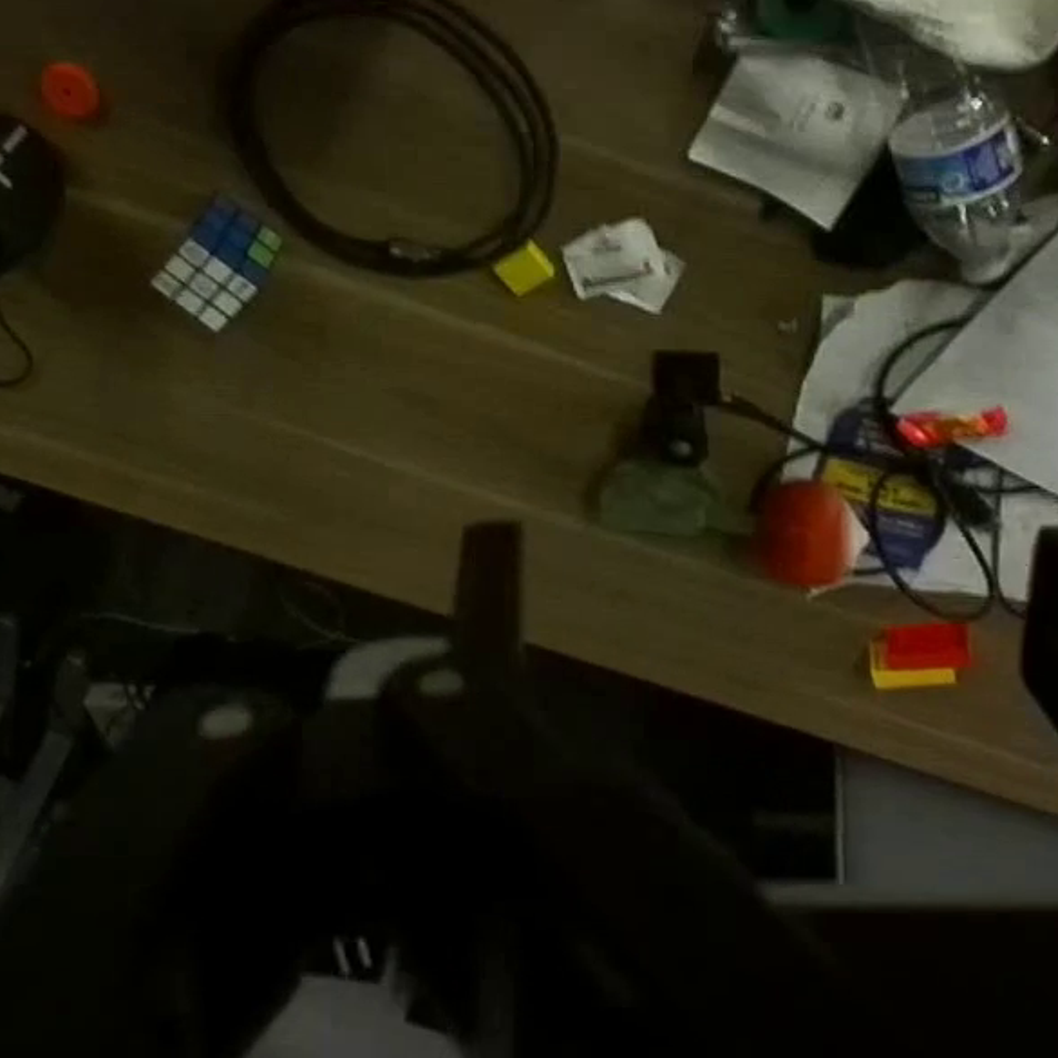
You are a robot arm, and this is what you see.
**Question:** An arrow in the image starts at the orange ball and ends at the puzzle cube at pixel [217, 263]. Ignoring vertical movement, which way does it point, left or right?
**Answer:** left

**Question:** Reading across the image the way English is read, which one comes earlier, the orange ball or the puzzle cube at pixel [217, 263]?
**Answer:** the puzzle cube

